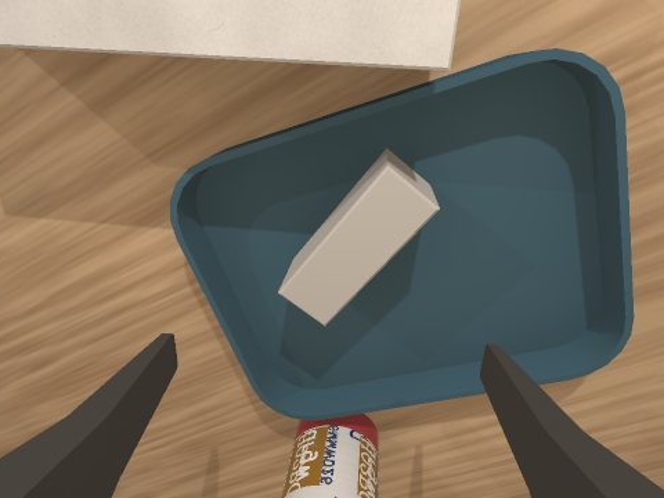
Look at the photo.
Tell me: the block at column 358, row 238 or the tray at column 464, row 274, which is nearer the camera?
The block, by the look of it.
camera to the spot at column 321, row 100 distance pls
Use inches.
Close to 6.4 in.
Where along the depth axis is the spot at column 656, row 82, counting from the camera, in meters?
Around 0.147 m.
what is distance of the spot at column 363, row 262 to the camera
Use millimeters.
150 mm, roughly.
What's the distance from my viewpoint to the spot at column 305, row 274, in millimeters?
Its depth is about 155 mm.
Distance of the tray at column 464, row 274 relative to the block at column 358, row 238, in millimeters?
That's roughly 66 mm.
